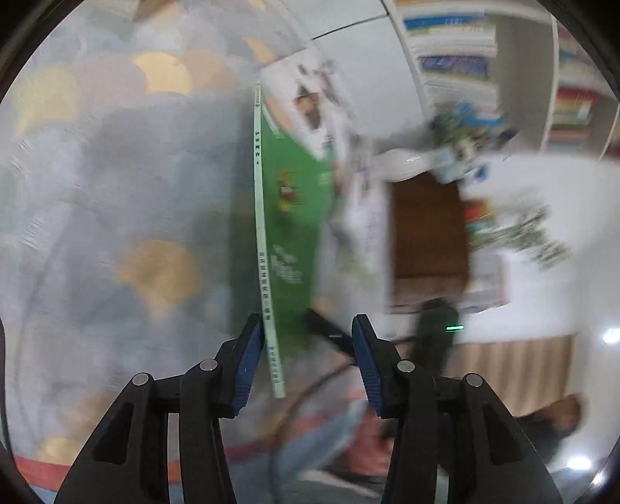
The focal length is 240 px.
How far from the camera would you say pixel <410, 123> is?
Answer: Approximately 20.4 in
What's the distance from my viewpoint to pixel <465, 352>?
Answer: Approximately 53.6 in
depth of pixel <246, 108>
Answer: Approximately 7.1 in
